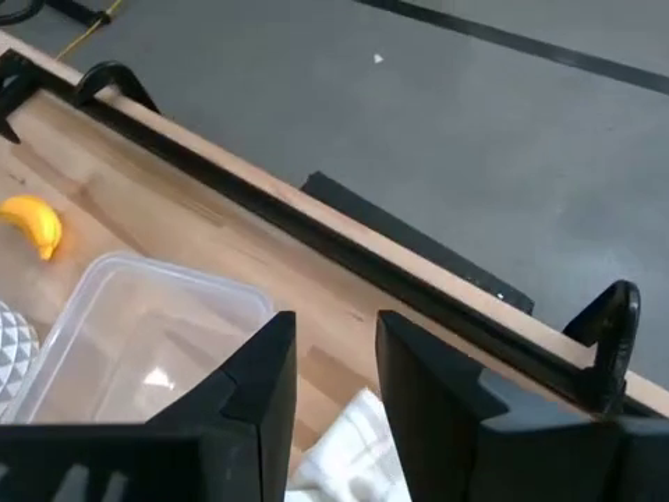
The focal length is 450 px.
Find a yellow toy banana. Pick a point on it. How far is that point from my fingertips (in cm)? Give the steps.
Where the fingertips would meet: pixel (342, 328), depth ≈ 10.9 cm
Yellow toy banana: pixel (25, 209), depth ≈ 46.6 cm
Forward = object depth - fingertip depth = 46.6 - 10.9 = 35.7 cm
Right of the fingertips ≈ -29.4 cm
Down from the fingertips ≈ -6.2 cm
Total distance = sqrt(forward^2 + right^2 + down^2) = sqrt(35.7^2 + (-29.4)^2 + (-6.2)^2) = 46.7 cm
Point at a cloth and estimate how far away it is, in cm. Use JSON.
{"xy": [350, 466], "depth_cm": 30.0}
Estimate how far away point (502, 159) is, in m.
1.43
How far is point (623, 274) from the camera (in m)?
1.20
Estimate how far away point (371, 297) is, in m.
0.38
